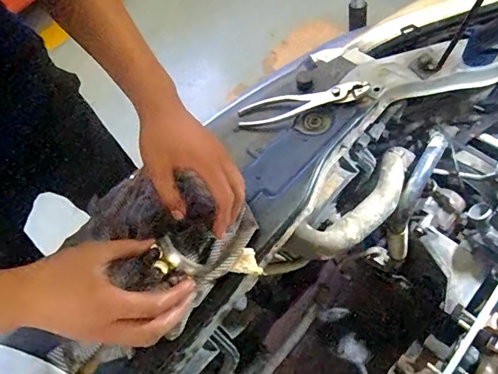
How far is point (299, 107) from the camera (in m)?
0.616
